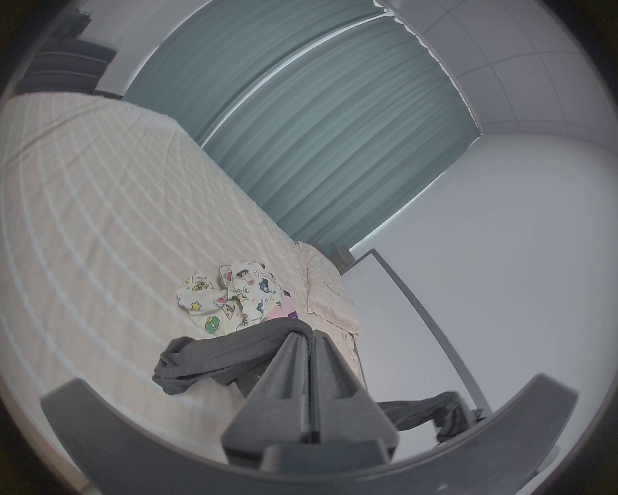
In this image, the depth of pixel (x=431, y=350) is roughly 551 millimeters.
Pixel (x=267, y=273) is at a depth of 594 millimeters.
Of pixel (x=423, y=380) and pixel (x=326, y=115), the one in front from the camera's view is pixel (x=423, y=380).
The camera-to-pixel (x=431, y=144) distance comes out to 1312 millimeters.
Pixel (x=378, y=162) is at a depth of 1416 millimeters.
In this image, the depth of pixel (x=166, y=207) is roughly 455 millimeters.
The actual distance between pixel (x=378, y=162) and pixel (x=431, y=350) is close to 1530 millimeters.
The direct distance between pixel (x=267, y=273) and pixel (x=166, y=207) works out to 430 millimeters.
